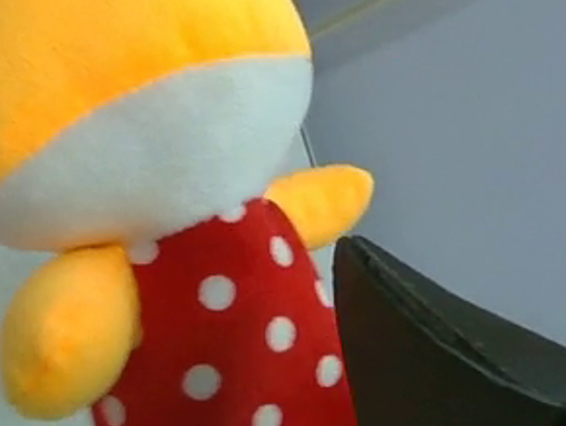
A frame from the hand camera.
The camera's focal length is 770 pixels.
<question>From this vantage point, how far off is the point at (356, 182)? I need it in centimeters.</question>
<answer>22.9 cm.</answer>
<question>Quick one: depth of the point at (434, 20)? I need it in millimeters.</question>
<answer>866 mm.</answer>
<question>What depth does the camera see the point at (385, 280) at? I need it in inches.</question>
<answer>4.8 in.</answer>
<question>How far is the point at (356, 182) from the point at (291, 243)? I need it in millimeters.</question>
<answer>47 mm.</answer>
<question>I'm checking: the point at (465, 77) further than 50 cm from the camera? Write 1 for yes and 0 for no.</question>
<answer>1</answer>
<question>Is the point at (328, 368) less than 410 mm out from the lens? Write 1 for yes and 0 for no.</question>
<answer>1</answer>
